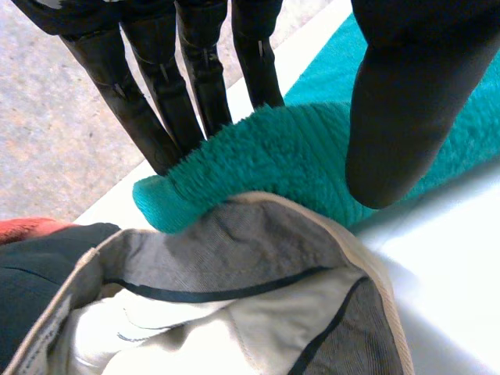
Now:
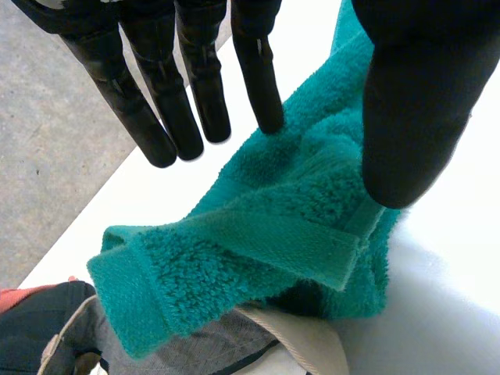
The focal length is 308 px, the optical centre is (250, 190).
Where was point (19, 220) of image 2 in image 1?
[66, 177]
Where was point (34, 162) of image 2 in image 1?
[89, 125]
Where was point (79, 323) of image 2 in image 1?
[114, 246]
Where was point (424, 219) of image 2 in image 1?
[481, 197]
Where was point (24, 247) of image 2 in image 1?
[65, 203]
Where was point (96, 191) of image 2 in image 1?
[139, 163]
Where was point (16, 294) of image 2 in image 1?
[56, 224]
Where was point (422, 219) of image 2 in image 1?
[478, 197]
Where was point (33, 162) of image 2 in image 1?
[89, 125]
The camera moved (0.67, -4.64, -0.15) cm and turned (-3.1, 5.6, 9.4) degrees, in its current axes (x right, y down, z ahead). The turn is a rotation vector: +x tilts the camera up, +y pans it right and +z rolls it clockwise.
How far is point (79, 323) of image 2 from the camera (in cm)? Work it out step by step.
Match in image 1: (114, 246)
Lens distortion: small
With the camera's turn undone = (114, 246) rotated by (3.1, -5.6, -9.4) degrees = (88, 256)
Disparity in y = 256 - 323 = -67 px
Pixels from centre = 256 - 190 = 66 px
Depth = (focal length · move down - pixels from centre · move ahead) / disparity = (308 · (-4.64) - 66 · (-0.15)) / (-67) = (-1429.12 - (-9.9)) / (-67) = -1419.22 / (-67) = 21.2 cm
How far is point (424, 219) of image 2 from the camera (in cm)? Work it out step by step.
Match in image 1: (481, 197)
Lens distortion: small
With the camera's turn undone = (481, 197) rotated by (3.1, -5.6, -9.4) degrees = (435, 147)
Disparity in y = 147 - 219 = -72 px
Pixels from centre = 147 - 190 = -43 px
Depth = (focal length · move down - pixels from centre · move ahead) / disparity = (308 · (-4.64) - (-43) · (-0.15)) / (-72) = (-1429.12 - 6.45) / (-72) = -1435.57 / (-72) = 19.9 cm
